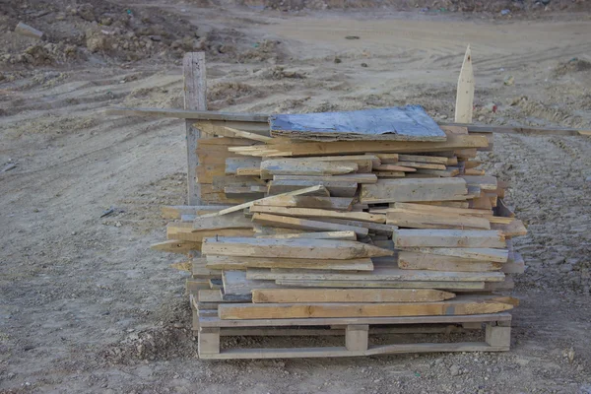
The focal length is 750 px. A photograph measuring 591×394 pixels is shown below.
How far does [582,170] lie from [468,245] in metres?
6.10

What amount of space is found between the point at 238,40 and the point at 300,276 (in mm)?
16083

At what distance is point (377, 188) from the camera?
6086 millimetres

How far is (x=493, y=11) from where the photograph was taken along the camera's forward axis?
26.0 metres

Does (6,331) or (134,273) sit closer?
(6,331)

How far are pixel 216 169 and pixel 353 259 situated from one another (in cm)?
153

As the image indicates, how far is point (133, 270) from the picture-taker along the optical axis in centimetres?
837

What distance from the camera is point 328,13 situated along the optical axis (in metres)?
25.4

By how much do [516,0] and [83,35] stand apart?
15.7 meters

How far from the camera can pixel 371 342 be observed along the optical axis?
6543 mm

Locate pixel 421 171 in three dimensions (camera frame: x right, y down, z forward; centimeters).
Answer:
(105, -21, 628)

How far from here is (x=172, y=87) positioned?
15.5 meters

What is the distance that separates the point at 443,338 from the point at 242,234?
6.60 feet

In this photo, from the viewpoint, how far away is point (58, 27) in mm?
18750

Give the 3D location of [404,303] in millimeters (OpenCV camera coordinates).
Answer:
(868, 852, 5988)

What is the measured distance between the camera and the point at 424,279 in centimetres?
598

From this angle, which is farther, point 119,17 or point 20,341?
point 119,17

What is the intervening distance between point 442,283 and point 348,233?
0.90 meters

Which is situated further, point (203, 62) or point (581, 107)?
point (581, 107)

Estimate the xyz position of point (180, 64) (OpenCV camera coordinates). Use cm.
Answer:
(-279, -322, 1827)

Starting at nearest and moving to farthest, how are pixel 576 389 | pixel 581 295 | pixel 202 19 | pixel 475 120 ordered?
pixel 576 389, pixel 581 295, pixel 475 120, pixel 202 19

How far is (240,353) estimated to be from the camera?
6051 millimetres

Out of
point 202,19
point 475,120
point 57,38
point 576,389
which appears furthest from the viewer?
point 202,19
